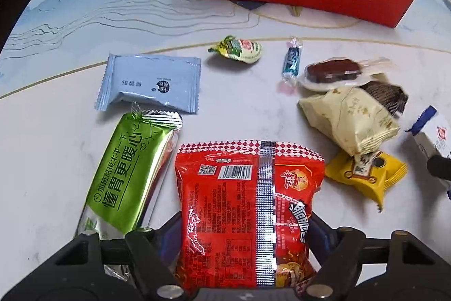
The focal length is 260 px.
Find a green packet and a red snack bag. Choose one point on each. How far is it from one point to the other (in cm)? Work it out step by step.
Green packet: pixel (122, 195), depth: about 15.2 cm
Red snack bag: pixel (245, 193), depth: about 13.7 cm
Offset across the image: about 8.0 cm
Depth offset = 15.2 - 13.7 = 1.5 cm
Distance = sqrt(offset across the image^2 + depth offset^2) = sqrt(8.0^2 + 1.5^2) = 8.1 cm
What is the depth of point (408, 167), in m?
0.209
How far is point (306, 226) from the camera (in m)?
0.131
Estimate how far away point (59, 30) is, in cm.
22.9
